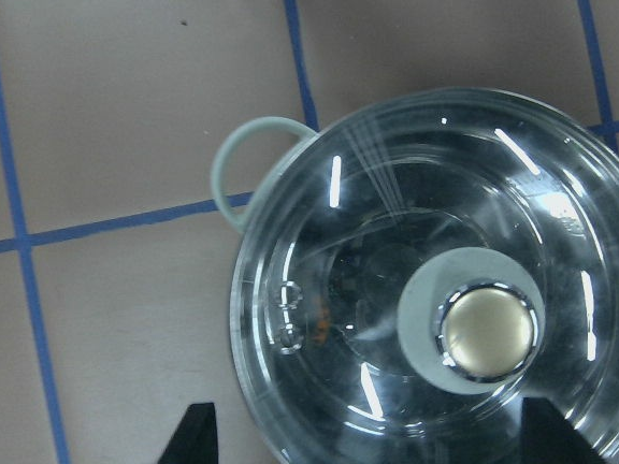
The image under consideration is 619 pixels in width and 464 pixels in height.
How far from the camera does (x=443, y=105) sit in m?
0.277

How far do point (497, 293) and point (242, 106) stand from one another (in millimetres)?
273

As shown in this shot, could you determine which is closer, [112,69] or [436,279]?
[436,279]

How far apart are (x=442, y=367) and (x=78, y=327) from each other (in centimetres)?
31.5

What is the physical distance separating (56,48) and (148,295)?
216mm

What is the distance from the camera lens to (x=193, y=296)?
41.5cm

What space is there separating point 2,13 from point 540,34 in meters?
0.443

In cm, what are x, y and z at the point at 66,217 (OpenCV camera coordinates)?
(-20.0, -1.2, 41.6)

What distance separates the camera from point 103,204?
0.415 m

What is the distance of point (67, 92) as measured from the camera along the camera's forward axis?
414 millimetres

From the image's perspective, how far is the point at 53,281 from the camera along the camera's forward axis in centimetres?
41.6

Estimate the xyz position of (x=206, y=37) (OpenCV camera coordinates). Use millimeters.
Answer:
(-84, -160, 412)

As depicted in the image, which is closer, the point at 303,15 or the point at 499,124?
the point at 499,124

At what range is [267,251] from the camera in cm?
28.8

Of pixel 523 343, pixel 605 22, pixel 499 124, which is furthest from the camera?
pixel 605 22

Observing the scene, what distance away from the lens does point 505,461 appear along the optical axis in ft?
0.946

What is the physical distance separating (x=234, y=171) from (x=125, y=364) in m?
0.183

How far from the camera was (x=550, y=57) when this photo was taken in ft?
1.335

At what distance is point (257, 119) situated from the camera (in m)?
0.407

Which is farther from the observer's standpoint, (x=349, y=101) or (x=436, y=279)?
(x=349, y=101)

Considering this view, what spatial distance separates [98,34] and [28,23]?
0.058 meters

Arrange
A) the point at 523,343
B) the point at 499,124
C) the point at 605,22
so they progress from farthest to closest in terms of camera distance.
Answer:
the point at 605,22, the point at 499,124, the point at 523,343

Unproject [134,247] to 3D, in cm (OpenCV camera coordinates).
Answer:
(-14.4, 1.3, 41.6)
